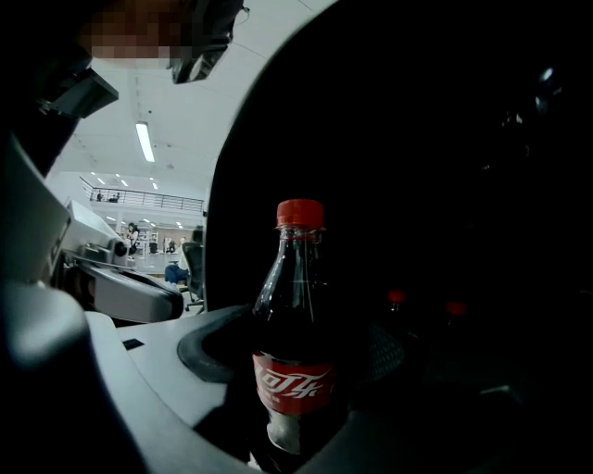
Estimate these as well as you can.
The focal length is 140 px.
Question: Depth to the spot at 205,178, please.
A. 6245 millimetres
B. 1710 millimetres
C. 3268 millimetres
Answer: C. 3268 millimetres

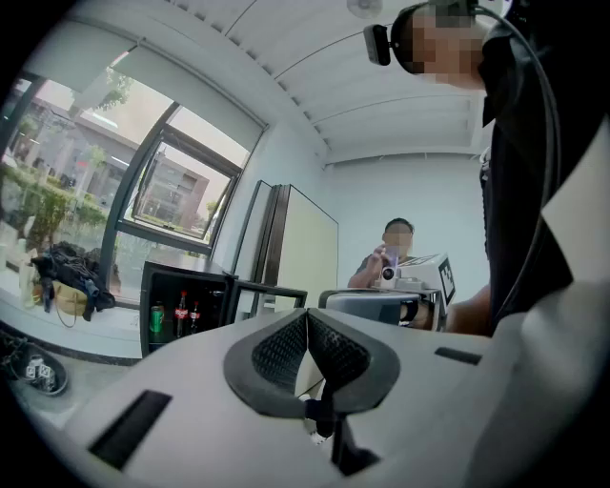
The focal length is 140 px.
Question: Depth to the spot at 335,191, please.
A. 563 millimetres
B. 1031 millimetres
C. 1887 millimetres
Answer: C. 1887 millimetres

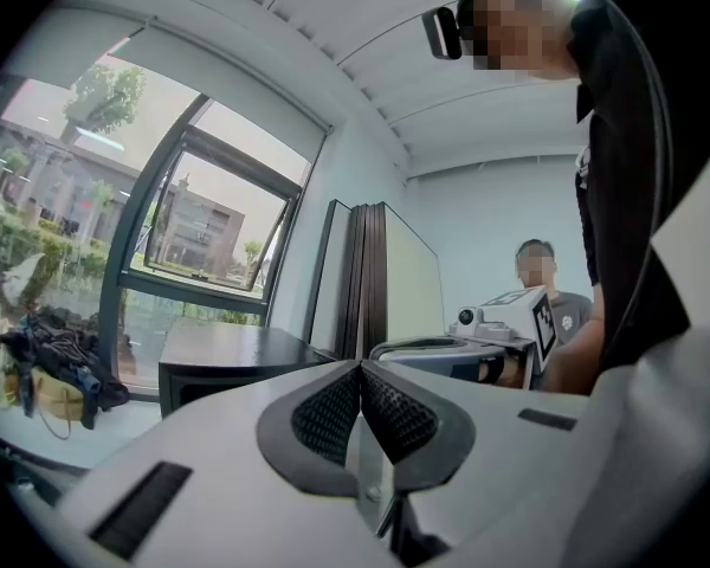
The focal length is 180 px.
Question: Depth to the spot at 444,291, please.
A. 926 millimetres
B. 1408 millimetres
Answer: B. 1408 millimetres

